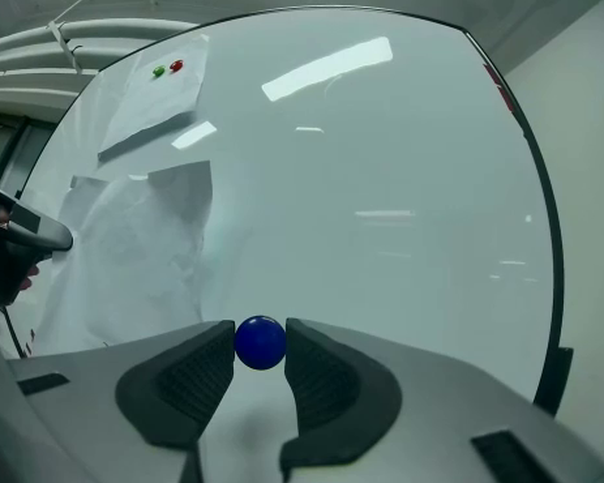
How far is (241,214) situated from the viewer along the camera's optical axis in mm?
159

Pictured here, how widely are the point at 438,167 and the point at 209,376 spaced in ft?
0.74

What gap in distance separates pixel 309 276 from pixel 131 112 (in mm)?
380

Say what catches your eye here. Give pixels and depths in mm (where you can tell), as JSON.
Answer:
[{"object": "small blue ball magnet", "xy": [260, 341], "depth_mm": 101}, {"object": "sheet", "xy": [141, 238]}]

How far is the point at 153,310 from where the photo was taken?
0.14m

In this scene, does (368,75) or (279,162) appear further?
(368,75)

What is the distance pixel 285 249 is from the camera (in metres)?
0.15

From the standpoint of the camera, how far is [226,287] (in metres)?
0.14

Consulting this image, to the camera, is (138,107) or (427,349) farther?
(138,107)

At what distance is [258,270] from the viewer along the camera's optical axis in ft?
0.48

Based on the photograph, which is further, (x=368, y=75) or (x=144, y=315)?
(x=368, y=75)

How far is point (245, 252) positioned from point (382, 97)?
21.8 cm

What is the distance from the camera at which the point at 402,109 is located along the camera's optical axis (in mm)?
178

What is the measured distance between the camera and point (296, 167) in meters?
0.17

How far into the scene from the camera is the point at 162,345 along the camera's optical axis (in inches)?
2.53

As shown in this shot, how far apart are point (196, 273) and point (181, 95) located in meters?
0.26

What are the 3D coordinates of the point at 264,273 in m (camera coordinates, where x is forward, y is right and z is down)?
(0.145, -0.028, 0.024)

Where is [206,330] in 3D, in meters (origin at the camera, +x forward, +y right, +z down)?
(0.086, -0.045, 0.045)
